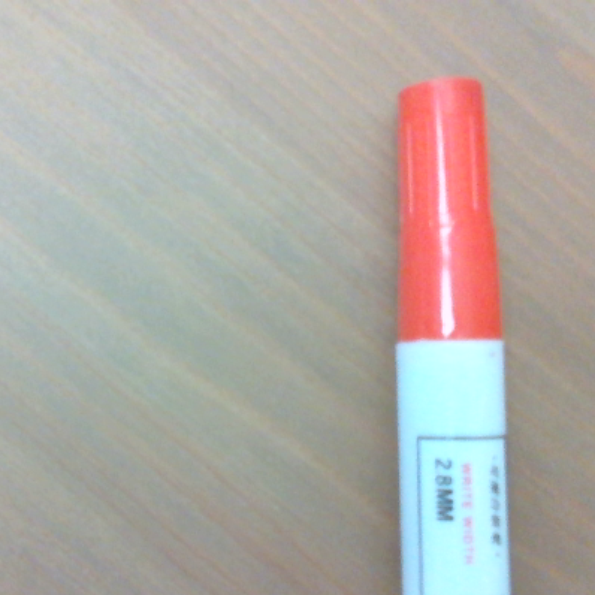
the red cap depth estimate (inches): 6
